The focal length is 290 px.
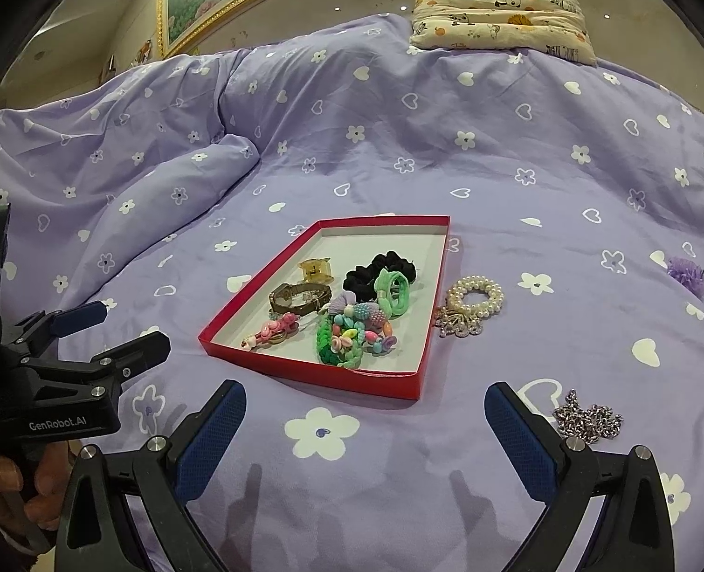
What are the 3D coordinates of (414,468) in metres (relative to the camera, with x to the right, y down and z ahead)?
(0.033, 0.098, 0.130)

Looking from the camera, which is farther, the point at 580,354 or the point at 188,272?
the point at 188,272

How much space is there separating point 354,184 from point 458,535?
0.57 metres

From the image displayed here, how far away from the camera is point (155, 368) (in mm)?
197

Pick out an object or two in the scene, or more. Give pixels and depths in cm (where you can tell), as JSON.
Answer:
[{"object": "patterned pillow", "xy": [502, 22]}, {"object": "lilac duvet", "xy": [450, 119], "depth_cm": 49.2}]

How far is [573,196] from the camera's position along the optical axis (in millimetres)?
387

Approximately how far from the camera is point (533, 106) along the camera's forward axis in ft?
1.35

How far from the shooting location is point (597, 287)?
233 millimetres

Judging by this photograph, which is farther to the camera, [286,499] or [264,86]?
[264,86]

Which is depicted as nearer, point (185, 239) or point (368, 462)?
point (368, 462)

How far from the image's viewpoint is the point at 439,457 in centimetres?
13.5

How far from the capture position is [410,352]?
0.22m

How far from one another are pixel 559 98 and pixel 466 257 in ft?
1.46

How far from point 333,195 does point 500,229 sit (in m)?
0.34

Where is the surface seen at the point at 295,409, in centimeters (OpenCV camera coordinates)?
(-3.7, 8.0, 17.2)

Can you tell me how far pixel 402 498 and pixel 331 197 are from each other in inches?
21.03

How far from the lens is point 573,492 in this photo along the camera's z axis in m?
0.04

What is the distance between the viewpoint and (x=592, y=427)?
12.3 centimetres
